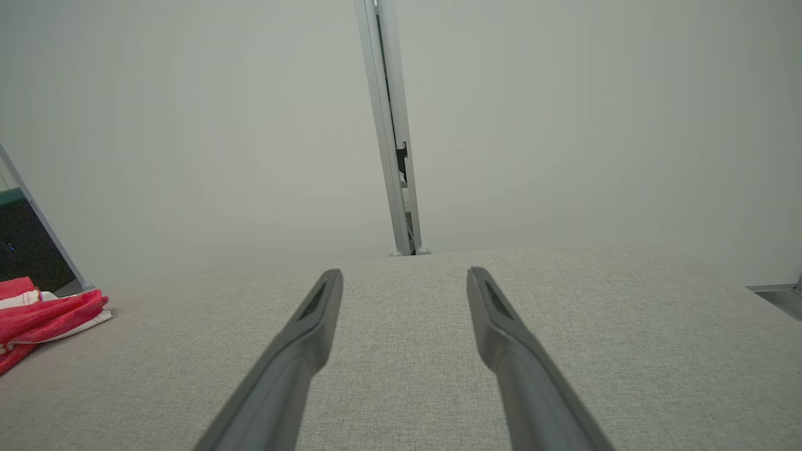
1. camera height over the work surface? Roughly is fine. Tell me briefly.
The lens's height over the work surface is 20 centimeters.
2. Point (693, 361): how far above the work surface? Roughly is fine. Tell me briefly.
Point (693, 361) is 0 centimeters above the work surface.
